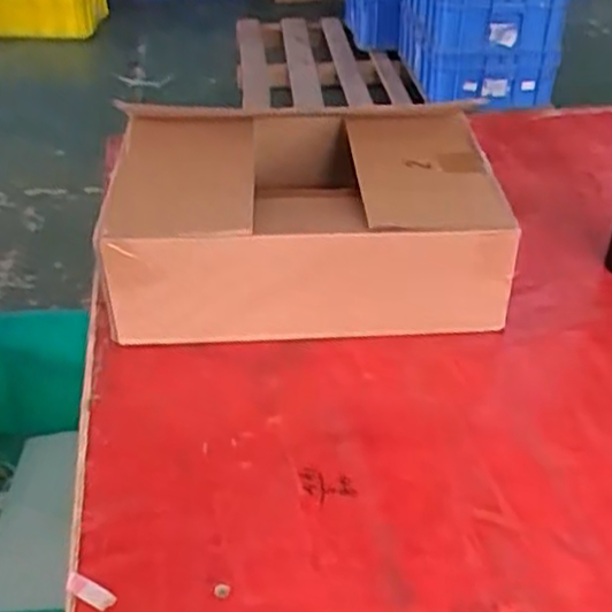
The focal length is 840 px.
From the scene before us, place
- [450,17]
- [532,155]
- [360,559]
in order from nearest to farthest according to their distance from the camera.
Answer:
[360,559] → [532,155] → [450,17]

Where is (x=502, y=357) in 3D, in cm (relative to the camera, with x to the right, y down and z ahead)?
(16.9, 4.4, 71.4)

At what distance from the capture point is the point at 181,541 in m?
0.55

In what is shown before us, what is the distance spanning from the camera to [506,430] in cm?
63.8

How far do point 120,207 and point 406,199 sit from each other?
25.3 cm

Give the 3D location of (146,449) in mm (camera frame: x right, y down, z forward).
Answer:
(-118, 107, 625)

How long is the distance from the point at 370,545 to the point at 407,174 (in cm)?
36.1

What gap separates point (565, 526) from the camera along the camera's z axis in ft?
1.81

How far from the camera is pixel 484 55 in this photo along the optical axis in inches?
99.80

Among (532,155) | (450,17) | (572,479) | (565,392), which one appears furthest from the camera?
(450,17)

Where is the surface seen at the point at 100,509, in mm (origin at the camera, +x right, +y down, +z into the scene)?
(-142, 140, 581)

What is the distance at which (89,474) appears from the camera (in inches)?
23.90

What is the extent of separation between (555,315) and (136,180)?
392 millimetres

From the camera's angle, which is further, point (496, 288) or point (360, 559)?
point (496, 288)

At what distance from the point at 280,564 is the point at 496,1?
2.28 meters

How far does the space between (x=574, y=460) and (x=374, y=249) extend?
0.743 feet

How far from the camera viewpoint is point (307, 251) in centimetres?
68.0

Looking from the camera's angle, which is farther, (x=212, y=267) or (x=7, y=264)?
(x=7, y=264)

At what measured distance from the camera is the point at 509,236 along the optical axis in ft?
2.22

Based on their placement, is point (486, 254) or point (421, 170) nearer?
point (486, 254)

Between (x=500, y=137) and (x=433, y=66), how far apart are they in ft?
5.73

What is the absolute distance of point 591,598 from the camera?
51.4cm

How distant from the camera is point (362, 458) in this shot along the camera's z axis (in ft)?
2.01
